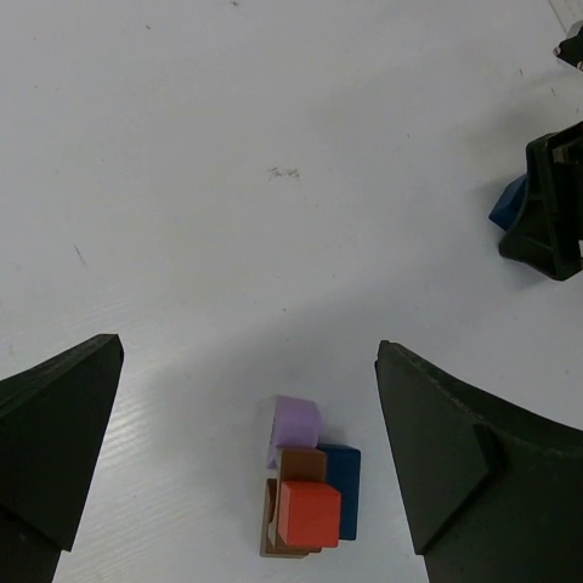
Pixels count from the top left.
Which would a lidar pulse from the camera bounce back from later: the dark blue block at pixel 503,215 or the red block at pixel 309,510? The dark blue block
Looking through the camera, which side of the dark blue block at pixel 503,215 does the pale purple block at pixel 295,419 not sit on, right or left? Right
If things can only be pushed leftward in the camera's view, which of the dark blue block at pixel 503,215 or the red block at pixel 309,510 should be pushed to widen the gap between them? The red block
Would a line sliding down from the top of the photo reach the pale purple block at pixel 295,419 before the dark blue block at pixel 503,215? No
